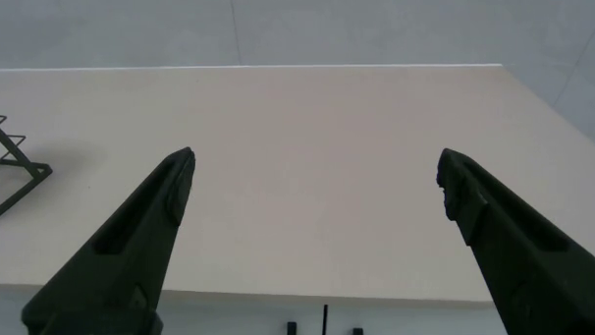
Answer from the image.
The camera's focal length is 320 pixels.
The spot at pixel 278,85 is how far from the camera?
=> 598 millimetres.
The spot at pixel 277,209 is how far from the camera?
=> 383 millimetres.
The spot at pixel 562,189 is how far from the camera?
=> 403 millimetres.
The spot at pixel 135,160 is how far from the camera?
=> 452 millimetres.
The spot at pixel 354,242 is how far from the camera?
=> 350 millimetres.
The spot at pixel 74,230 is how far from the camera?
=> 366 millimetres.
